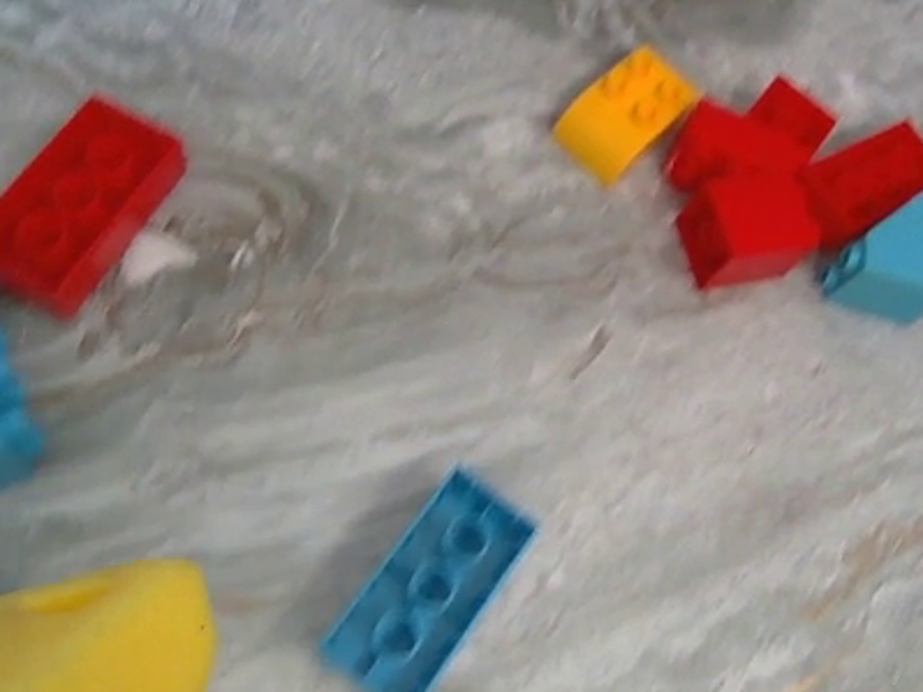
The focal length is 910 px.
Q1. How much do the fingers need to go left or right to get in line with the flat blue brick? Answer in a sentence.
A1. Laterally, the flat blue brick lies away from the gripper tips by 4.8 centimetres to the left.

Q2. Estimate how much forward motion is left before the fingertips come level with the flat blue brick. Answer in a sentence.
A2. Along the tool axis, the flat blue brick sits beyond the tool tip by 12.2 centimetres.

